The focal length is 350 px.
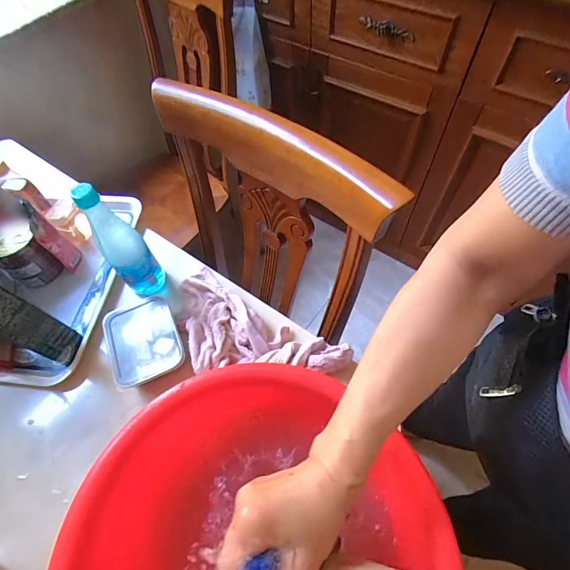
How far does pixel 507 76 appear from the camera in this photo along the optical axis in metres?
0.840

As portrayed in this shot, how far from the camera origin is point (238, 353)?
0.548m

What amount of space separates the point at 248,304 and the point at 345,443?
1.105 feet

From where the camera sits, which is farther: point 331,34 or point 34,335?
point 331,34

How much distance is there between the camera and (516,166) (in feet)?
0.803

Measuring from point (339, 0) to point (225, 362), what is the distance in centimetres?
103.4

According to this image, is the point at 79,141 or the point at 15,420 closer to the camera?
the point at 15,420

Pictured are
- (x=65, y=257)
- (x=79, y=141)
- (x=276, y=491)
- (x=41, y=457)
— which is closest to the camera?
(x=276, y=491)

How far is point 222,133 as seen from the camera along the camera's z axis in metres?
0.532

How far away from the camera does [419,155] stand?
1.167m

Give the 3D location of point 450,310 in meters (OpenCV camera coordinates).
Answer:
(0.135, 0.020, 0.284)

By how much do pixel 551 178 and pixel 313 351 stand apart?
371mm

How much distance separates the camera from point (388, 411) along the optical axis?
288 mm

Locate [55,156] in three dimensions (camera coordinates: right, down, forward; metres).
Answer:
(-0.990, -0.554, 1.494)

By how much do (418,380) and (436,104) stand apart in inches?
39.42

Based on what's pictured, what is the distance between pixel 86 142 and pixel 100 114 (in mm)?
167

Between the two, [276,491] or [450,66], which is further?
[450,66]

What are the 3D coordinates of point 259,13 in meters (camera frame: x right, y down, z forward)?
(-0.081, -0.882, 1.130)

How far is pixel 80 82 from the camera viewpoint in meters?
1.162

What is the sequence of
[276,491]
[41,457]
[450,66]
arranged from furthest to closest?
[450,66]
[41,457]
[276,491]

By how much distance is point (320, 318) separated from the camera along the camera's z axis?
153.6 cm

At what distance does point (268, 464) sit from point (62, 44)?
4.115 ft

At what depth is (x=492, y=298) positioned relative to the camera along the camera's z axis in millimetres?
281
